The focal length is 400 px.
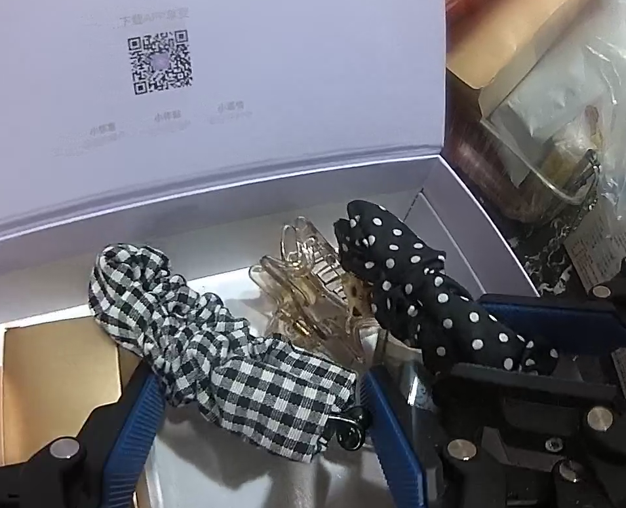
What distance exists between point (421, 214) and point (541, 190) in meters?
0.084

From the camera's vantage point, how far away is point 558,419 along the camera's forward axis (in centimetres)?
7.9

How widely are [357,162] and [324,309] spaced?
0.189 ft

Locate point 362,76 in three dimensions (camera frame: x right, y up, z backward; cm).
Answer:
(1.9, 6.5, -13.7)

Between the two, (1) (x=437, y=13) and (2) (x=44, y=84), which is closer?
(2) (x=44, y=84)

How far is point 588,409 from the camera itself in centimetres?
7.7

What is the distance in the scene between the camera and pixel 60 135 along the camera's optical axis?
103mm

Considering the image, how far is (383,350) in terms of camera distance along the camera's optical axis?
0.144m

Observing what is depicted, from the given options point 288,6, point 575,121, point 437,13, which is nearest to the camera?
point 288,6

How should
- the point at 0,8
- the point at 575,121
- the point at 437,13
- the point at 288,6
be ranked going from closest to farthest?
the point at 0,8 < the point at 288,6 < the point at 437,13 < the point at 575,121

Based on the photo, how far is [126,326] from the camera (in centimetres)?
10.4

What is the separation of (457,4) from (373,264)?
0.165 metres

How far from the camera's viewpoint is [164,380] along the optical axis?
0.100m

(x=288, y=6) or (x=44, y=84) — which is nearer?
(x=44, y=84)

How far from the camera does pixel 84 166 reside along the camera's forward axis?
0.111 meters

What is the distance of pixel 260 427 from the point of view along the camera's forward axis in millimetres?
98

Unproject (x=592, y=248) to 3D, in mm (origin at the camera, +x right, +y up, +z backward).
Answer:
(179, 5, -211)

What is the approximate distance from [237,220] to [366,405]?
83 mm

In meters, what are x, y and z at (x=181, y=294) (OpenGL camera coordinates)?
(-0.040, -0.012, -0.117)

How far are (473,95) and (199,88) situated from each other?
0.147m

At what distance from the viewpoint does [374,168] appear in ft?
0.517

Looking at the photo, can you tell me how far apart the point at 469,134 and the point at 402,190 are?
0.086 metres

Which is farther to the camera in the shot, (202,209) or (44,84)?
(202,209)
